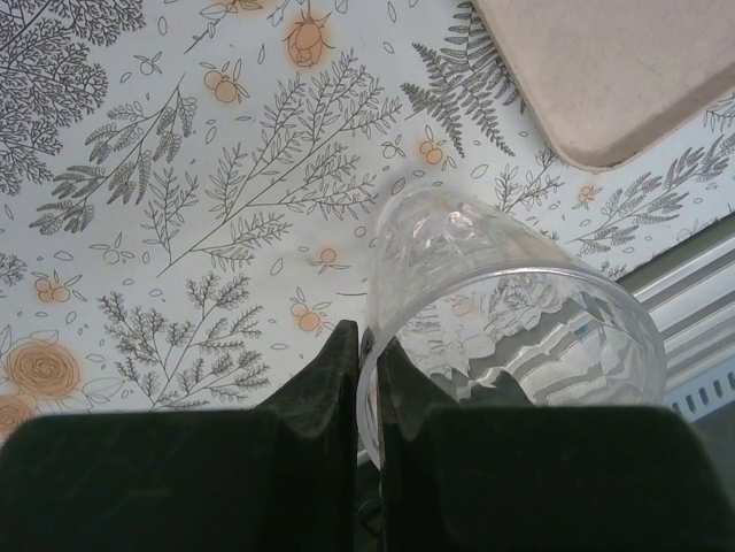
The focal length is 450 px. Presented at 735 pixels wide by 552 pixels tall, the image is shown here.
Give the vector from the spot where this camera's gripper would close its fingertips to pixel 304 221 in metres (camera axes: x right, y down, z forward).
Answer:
(-0.033, -0.049, 0.095)

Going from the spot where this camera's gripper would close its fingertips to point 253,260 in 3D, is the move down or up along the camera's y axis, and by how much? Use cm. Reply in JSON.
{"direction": "up", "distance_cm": 2.8}

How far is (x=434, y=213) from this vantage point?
0.24 meters

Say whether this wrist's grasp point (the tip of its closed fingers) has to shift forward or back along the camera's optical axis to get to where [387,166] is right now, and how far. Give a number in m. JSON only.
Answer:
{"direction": "forward", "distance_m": 0.089}

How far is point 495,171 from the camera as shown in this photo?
0.25 metres

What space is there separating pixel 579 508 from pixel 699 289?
333mm

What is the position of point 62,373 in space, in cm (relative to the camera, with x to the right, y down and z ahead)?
(-17.8, 5.7, 26.3)

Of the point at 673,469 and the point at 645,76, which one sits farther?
the point at 645,76

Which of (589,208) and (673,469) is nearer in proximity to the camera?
(673,469)

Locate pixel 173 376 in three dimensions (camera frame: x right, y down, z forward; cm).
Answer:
(-11.5, 6.1, 27.2)

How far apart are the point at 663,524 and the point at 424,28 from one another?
0.23 meters

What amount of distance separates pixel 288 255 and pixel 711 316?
284 mm

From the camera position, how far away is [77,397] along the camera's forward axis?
270 mm

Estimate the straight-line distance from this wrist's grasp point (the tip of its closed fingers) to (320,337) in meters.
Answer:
0.13

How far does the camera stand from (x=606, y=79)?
23.0 cm

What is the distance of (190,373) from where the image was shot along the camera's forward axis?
0.27 meters

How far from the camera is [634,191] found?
25.9 cm

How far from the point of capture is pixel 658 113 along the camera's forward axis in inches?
9.45

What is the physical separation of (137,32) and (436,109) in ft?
0.48

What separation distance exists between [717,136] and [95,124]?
33.2 centimetres

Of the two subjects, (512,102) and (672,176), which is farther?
(672,176)

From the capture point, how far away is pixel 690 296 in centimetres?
29.2

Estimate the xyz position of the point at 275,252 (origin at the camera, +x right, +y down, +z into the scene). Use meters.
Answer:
(-0.049, -0.014, 0.249)

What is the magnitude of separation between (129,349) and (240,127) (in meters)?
0.14

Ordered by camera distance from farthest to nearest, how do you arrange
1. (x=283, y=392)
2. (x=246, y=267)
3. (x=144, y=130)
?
(x=246, y=267), (x=144, y=130), (x=283, y=392)

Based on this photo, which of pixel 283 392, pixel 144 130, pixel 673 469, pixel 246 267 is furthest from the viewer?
pixel 246 267

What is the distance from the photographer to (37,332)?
9.92 inches
